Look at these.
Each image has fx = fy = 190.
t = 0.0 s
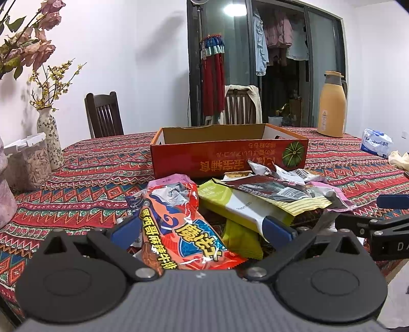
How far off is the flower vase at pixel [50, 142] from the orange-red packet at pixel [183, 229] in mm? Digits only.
511

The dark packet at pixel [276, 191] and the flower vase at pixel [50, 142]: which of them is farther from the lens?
flower vase

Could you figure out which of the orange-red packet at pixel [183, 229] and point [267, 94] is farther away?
point [267, 94]

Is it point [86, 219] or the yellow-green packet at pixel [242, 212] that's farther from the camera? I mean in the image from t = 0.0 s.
point [86, 219]

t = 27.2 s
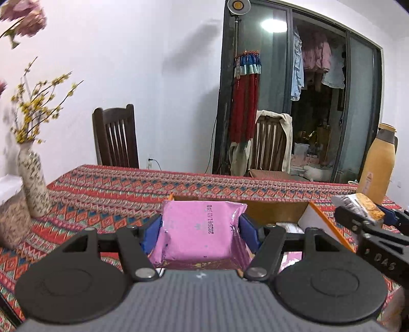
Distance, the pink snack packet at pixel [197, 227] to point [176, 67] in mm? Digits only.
1901

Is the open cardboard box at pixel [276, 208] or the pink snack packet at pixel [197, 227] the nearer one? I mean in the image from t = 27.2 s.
pink snack packet

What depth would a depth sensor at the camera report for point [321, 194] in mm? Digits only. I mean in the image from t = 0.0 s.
203

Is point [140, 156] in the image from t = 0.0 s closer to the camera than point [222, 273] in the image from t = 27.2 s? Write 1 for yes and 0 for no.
0

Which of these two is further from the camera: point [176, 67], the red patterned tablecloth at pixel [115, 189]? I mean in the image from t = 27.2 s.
point [176, 67]

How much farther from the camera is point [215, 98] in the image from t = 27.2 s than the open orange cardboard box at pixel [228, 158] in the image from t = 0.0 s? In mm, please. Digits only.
1471

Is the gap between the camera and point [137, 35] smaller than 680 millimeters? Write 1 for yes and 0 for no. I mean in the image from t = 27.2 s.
0

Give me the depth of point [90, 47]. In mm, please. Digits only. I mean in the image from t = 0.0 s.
783

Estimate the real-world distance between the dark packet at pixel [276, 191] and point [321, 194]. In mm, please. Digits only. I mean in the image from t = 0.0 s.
61

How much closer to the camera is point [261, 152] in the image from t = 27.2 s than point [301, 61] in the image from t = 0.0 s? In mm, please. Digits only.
1588

